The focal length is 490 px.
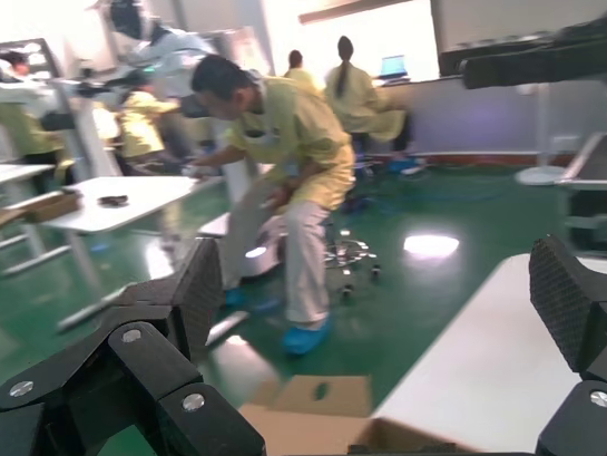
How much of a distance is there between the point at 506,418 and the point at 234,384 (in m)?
1.506

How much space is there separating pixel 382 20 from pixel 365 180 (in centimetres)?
124.1

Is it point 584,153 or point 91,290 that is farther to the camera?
point 91,290

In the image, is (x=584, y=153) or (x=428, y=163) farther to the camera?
(x=428, y=163)

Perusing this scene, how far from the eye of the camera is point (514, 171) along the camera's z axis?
3190 millimetres

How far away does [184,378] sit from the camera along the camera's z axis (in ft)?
0.309

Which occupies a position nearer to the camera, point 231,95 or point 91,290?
point 231,95

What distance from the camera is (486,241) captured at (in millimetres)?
2390

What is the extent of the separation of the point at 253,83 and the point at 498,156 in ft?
7.441

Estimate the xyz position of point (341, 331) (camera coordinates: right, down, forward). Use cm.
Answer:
(16.1, 42.9, 200.8)

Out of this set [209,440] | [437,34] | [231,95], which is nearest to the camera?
[209,440]

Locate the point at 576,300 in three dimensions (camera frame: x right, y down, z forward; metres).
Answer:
(0.070, 0.019, 0.118)

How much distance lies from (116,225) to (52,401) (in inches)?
70.40

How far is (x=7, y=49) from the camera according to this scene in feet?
14.701

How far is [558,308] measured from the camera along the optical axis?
129mm

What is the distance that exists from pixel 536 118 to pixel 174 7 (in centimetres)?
329.8

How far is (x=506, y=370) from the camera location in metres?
0.568

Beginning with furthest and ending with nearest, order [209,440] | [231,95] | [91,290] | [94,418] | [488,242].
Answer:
[91,290] → [488,242] → [231,95] → [94,418] → [209,440]

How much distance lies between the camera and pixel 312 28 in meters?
4.105

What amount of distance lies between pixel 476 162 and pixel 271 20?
74.67 inches

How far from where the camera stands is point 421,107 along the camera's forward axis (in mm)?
3601

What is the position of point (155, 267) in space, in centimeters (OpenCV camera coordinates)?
(-92.4, 24.5, 313.5)

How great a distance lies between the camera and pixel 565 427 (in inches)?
2.95
